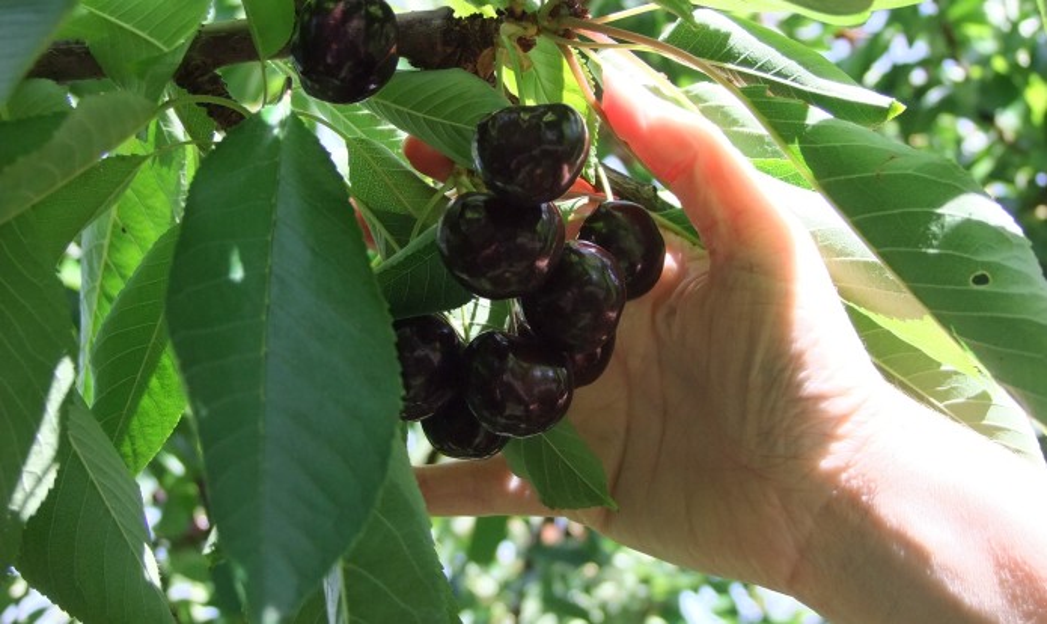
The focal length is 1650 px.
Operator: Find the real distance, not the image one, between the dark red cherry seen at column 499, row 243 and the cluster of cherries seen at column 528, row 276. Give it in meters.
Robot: 0.011 m.
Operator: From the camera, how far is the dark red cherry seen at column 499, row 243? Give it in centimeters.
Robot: 35.1 cm.
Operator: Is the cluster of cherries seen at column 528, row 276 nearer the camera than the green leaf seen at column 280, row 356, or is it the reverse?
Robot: The green leaf.
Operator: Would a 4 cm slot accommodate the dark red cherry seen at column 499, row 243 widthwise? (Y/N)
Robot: Y.
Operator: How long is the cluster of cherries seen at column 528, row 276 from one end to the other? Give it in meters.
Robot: 0.080 m.
